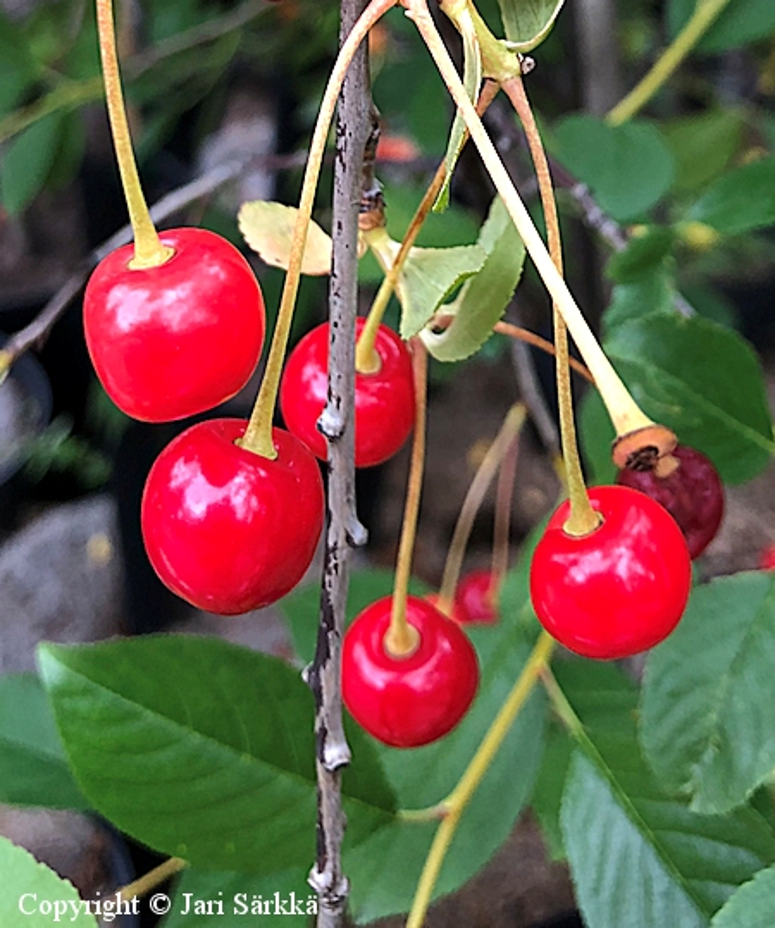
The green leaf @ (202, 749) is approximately 2.3 cm in width.
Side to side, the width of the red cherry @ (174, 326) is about 1.6 cm.
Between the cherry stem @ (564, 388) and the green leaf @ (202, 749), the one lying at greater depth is the green leaf.
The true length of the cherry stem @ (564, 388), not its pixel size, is 3.9 cm.
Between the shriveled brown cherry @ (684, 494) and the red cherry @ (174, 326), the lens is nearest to the red cherry.
